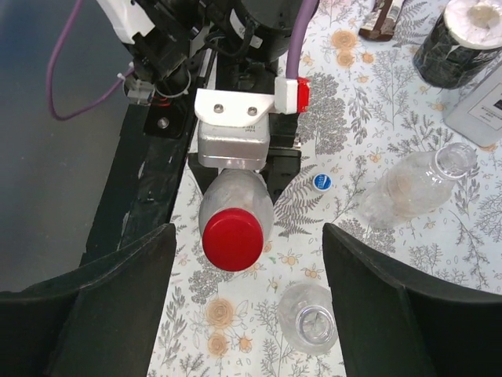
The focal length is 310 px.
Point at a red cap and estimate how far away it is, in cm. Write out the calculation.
Location: (232, 237)
Endpoints: (232, 208), (232, 271)
Apparent span = 271 - 208 = 63 px
True span: about 3.3 cm
Depth = focal length * true span / apparent span = 310 * 3.3 / 63 = 16.2 cm
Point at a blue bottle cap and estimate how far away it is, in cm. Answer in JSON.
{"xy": [321, 181], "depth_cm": 46.8}
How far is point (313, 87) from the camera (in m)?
0.532
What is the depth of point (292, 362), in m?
0.416
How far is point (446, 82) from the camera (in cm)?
49.1
